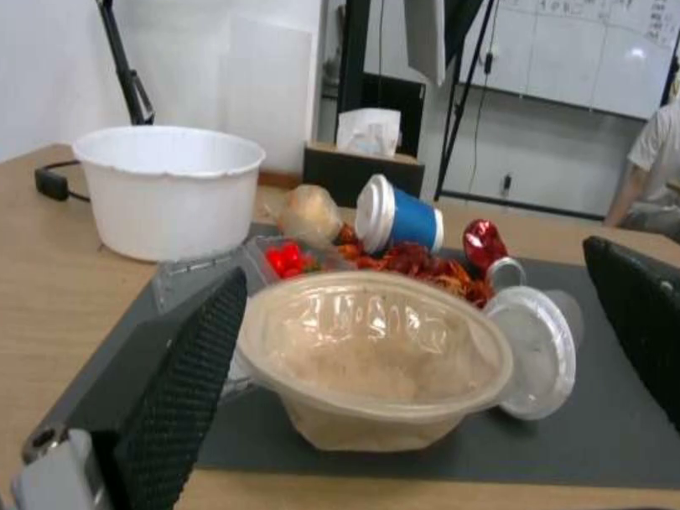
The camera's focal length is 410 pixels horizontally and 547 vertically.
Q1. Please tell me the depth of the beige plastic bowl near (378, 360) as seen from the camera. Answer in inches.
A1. 13.2 in, roughly.

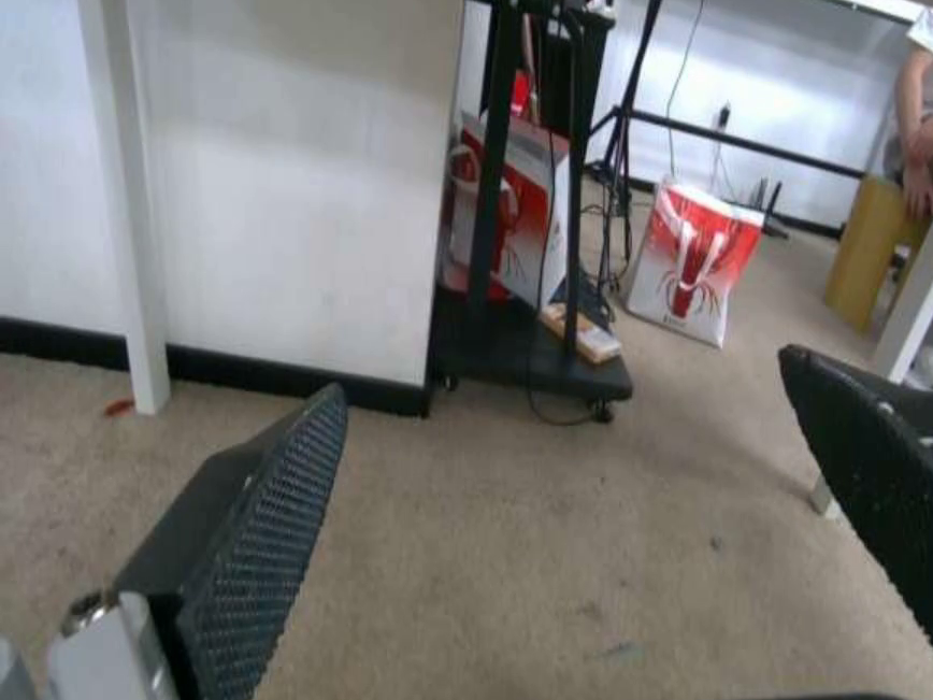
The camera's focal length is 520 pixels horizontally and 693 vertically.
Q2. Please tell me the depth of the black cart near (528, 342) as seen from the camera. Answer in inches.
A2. 42.2 in, roughly.

